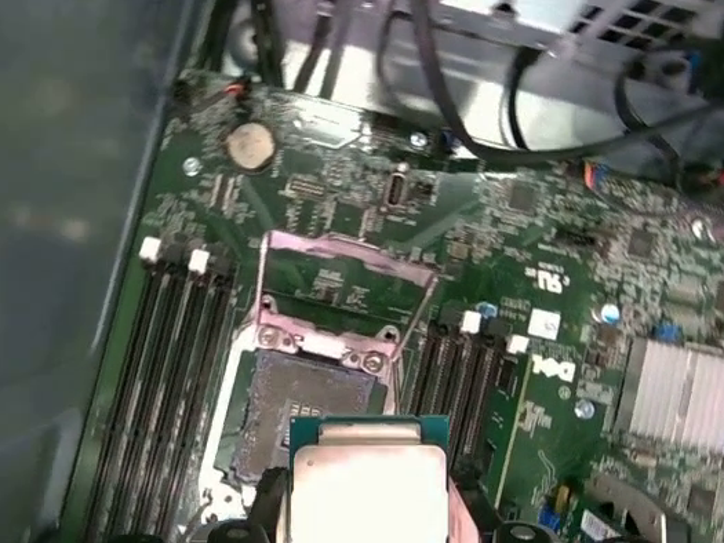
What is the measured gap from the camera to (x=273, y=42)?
253mm

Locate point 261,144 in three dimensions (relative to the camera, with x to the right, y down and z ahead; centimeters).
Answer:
(-4.4, -5.6, 23.6)

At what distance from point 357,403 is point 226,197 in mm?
107

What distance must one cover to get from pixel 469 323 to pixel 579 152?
91 millimetres

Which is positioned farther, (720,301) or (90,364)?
(720,301)

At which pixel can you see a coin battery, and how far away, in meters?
(253, 144), 0.236 meters

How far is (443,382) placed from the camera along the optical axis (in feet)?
0.790

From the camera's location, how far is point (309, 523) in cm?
14.7

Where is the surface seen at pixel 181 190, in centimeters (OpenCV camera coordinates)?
(-8.0, -3.6, 23.9)

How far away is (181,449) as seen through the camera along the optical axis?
23.2cm

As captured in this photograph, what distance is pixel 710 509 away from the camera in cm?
25.2

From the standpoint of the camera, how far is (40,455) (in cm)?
20.2

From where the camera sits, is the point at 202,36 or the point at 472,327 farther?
the point at 202,36

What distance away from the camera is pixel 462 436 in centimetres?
24.0

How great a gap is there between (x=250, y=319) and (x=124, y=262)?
0.195 feet

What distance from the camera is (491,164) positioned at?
250mm

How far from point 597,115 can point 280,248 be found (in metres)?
0.167

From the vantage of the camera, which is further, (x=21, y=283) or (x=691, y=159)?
(x=691, y=159)
